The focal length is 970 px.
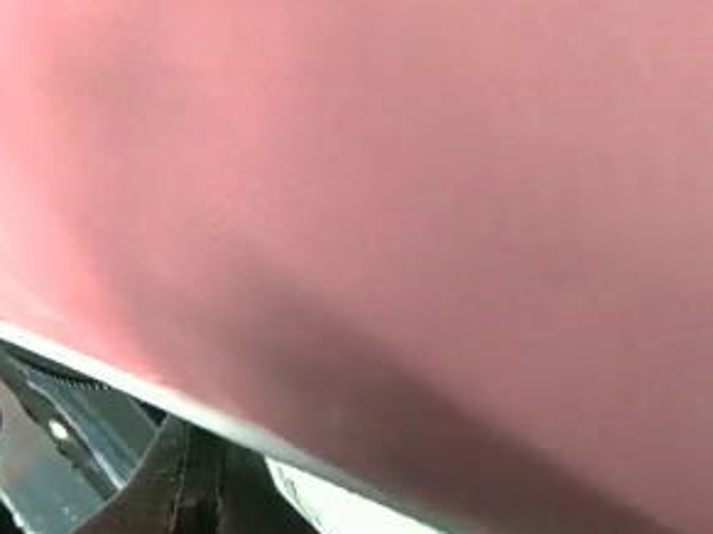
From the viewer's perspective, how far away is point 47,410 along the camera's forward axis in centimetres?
31.6

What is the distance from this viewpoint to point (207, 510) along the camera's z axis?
0.323 feet

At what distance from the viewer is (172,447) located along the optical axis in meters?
0.120

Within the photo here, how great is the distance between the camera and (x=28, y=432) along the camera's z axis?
39.6 centimetres

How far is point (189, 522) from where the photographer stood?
0.310 feet

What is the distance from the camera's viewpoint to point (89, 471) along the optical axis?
1.066ft
